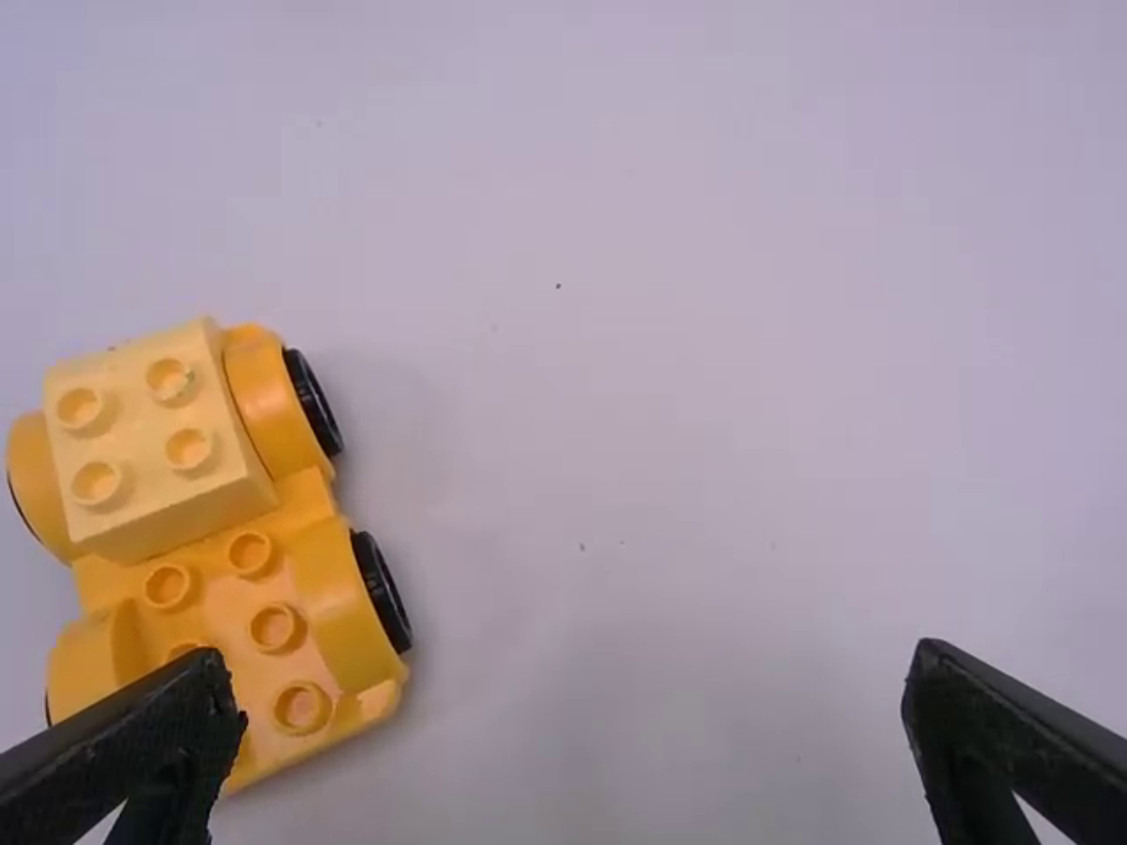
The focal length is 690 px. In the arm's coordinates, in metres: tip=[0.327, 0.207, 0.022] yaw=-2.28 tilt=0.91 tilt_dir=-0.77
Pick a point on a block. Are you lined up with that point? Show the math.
Block: at (159, 467)
Going straight down, the gripper lands at: (551, 714)
Gap right in the image ≈ -0.075 m
Gap up in the image ≈ 0.040 m
Image right, in the arm's axes = (cos(yaw), sin(yaw)) = (cos(-2.28), sin(-2.28)) = (-0.651, -0.759)
Image up, in the arm's axes = (-sin(yaw), cos(yaw)) = (0.759, -0.651)
Move = gap right · image right + gap up · image up = -0.075 · (-0.651, -0.759) + 0.040 · (0.759, -0.651) = (0.079, 0.031) m
Target = tip + move = (0.327, 0.207) + (0.079, 0.031) = (0.406, 0.238) m
Length of the move = √(0.079² + 0.031²) = 0.085 m
Lined up (within 0.02 m)? 0.085 ≥ 0.02, so no
